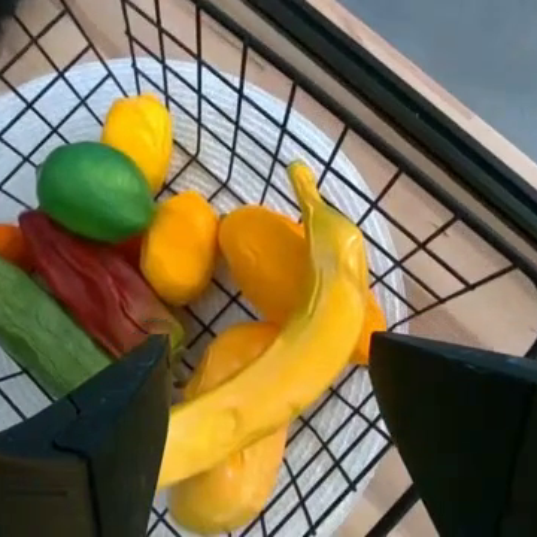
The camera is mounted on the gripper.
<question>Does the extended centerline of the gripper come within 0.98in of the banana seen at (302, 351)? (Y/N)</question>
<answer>N.</answer>
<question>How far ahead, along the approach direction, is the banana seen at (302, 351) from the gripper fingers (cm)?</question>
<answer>9.7cm.</answer>
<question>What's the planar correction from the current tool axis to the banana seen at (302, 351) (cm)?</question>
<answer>Right: 2.4cm and down: 5.6cm.</answer>
